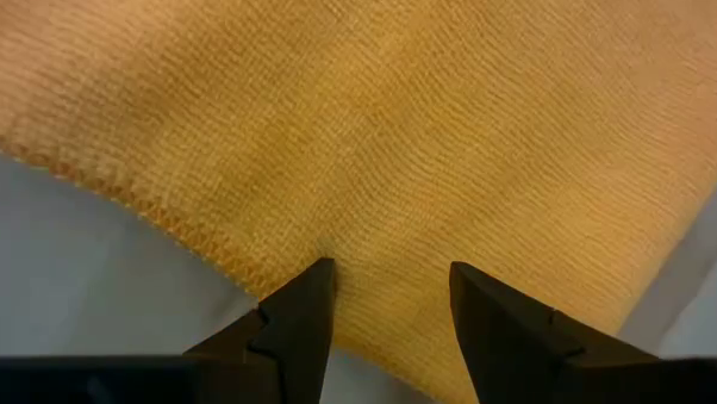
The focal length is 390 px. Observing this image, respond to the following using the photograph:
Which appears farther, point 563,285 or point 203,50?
point 563,285

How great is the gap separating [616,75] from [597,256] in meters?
0.056

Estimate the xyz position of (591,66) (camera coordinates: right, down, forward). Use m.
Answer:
(0.070, -0.041, 0.116)

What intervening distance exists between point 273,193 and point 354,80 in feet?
0.122

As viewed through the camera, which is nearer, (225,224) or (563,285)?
(225,224)

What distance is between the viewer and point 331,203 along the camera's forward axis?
4.11 inches

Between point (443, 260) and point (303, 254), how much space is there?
41mm

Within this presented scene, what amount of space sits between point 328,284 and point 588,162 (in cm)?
8.9

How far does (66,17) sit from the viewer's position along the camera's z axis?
0.283 ft

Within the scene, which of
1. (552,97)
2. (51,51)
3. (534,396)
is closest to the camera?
(534,396)

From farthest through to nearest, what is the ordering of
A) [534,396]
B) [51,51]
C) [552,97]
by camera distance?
[552,97], [51,51], [534,396]

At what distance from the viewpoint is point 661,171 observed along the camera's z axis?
12.3 cm

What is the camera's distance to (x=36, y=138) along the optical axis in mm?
85

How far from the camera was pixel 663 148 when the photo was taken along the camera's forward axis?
122mm

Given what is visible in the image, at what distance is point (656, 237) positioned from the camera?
0.410ft

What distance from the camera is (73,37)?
0.086 m

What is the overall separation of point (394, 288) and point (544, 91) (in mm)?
73

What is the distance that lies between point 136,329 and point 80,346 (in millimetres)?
14

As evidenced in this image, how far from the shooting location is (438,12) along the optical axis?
0.350ft

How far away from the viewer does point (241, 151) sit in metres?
0.098

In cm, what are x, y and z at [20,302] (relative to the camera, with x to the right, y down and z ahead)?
(-8.2, 2.4, 9.1)

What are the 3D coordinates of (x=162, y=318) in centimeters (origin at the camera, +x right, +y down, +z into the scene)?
(-5.1, 3.0, 9.9)
